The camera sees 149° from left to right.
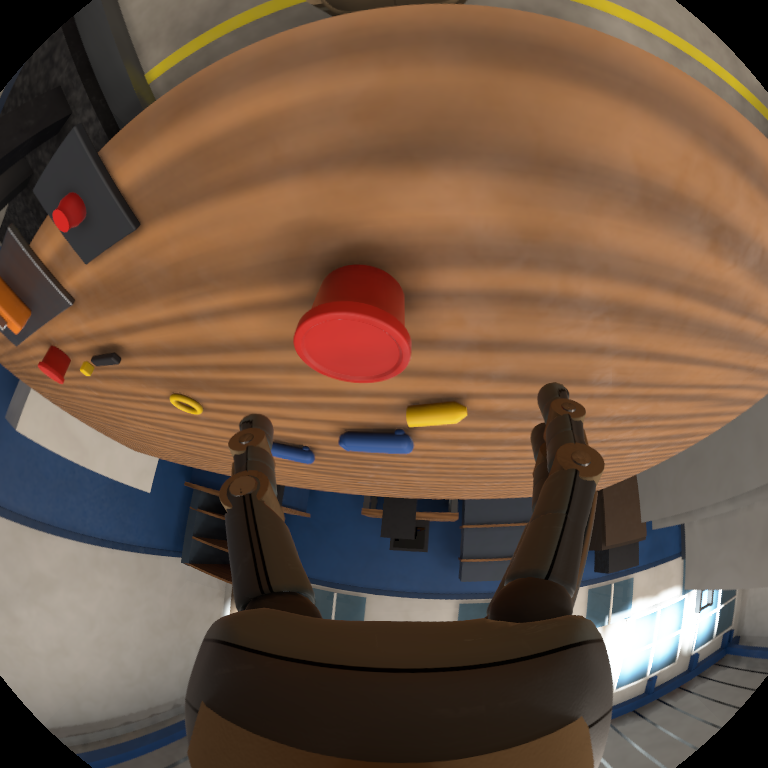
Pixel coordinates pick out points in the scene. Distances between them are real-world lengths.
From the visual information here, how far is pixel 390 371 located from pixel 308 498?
4617 millimetres

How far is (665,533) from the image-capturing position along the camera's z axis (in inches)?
109.55

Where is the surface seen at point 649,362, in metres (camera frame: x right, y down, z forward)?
(0.280, -0.023, 0.215)

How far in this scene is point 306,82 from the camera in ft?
0.247

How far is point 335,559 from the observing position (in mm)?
3719

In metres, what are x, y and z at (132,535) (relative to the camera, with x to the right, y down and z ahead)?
(-2.939, 1.770, 2.152)

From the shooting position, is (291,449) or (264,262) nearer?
(264,262)

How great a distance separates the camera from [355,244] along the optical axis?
0.526 feet

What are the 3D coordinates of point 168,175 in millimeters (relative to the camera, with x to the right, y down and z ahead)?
(-129, -125, 108)

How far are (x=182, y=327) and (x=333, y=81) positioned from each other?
0.843 feet

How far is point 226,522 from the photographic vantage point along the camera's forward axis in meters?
0.067

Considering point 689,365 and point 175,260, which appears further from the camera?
point 689,365

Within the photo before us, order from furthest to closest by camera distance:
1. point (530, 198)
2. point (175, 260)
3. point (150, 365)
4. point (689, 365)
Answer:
point (150, 365), point (689, 365), point (175, 260), point (530, 198)

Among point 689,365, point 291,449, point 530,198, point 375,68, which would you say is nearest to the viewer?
point 375,68

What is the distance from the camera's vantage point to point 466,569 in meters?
2.999

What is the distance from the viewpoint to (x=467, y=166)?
0.362ft

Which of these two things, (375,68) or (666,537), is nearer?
(375,68)

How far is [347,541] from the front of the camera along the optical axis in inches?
151.30

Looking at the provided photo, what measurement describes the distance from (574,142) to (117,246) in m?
0.316

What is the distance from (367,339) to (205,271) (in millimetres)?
140

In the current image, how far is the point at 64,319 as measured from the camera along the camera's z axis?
22.5cm

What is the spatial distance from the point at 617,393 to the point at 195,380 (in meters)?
0.551

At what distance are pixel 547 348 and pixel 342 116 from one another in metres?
0.229
